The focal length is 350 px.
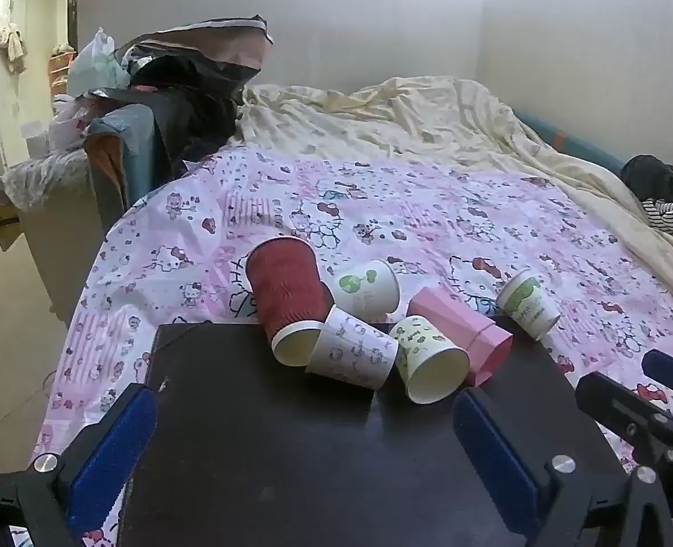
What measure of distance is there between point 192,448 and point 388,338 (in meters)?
0.203

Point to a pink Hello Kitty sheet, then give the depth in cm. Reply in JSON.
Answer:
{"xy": [416, 208], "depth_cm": 69.4}

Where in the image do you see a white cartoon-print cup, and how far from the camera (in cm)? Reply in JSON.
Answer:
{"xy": [354, 349], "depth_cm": 30.7}

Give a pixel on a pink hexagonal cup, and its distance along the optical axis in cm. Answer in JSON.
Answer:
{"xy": [462, 330], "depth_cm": 35.1}

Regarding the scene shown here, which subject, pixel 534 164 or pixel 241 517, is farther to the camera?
pixel 534 164

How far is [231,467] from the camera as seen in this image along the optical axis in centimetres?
24.4

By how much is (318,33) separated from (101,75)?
3.449 ft

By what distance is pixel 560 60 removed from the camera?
1.118m

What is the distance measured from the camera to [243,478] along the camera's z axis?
9.33 inches

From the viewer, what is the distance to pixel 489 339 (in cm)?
33.2

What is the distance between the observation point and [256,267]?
38.0 centimetres

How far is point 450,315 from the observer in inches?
14.56

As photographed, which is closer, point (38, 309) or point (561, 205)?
point (561, 205)

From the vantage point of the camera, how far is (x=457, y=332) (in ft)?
1.161

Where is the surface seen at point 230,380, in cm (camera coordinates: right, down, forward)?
(-10.2, 10.3, 31.7)

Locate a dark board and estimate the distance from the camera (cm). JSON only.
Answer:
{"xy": [302, 463], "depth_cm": 25.9}

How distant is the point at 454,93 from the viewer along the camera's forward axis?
146.1 cm

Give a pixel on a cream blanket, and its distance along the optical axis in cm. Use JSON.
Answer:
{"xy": [416, 110], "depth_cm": 138.8}

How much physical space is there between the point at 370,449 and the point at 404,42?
186.3 centimetres

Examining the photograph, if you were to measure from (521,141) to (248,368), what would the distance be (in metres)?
1.408

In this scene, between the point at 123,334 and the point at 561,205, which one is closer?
the point at 123,334

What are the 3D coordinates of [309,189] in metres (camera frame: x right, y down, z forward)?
(-0.055, -0.179, 0.731)

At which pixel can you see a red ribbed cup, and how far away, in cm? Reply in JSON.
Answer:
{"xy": [284, 295], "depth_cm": 34.1}
